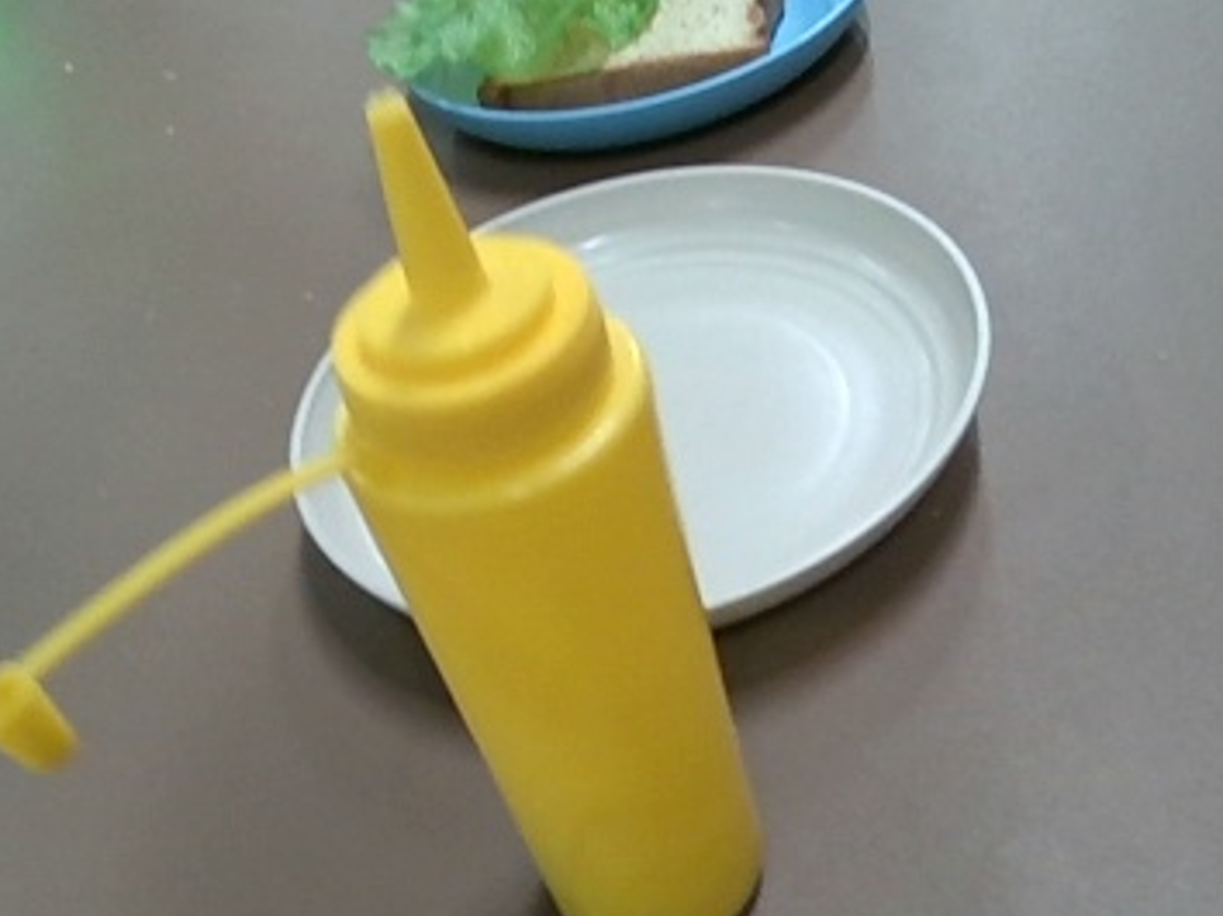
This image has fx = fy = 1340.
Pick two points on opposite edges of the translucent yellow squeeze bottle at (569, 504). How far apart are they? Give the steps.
Real size: about 4.3 cm
Edges: (402, 586), (662, 459)
Size in pixels = sqrt((662 - 402)^2 + (586 - 459)^2) = 289 px
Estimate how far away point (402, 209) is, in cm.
17.1
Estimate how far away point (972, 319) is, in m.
0.359
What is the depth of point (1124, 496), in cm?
33.9
